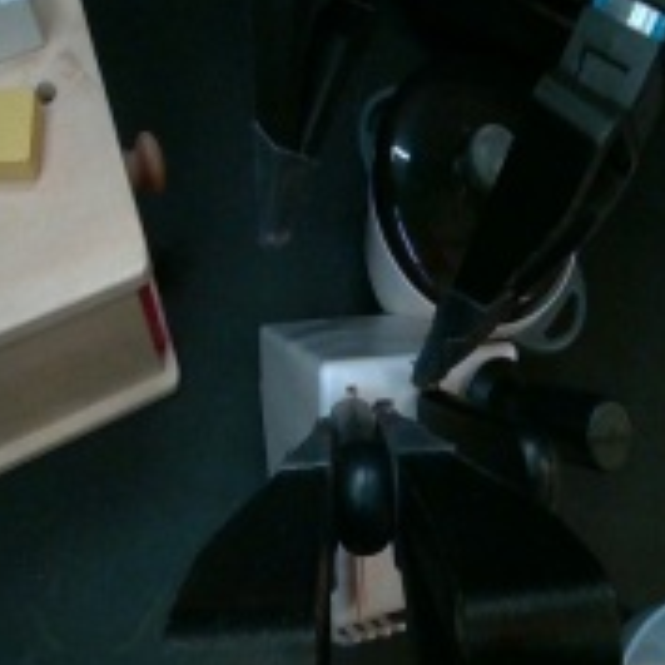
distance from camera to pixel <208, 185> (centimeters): 36.9
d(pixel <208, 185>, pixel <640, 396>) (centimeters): 28.5
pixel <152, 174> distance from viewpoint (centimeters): 31.6
